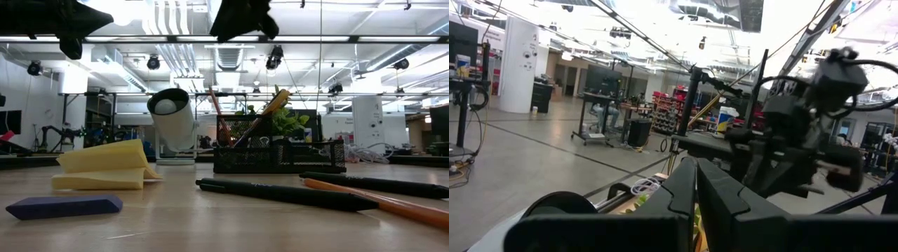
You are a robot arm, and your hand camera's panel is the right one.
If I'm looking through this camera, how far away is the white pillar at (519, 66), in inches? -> It's about 161.8in away.
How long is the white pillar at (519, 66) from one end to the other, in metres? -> About 1.666m.
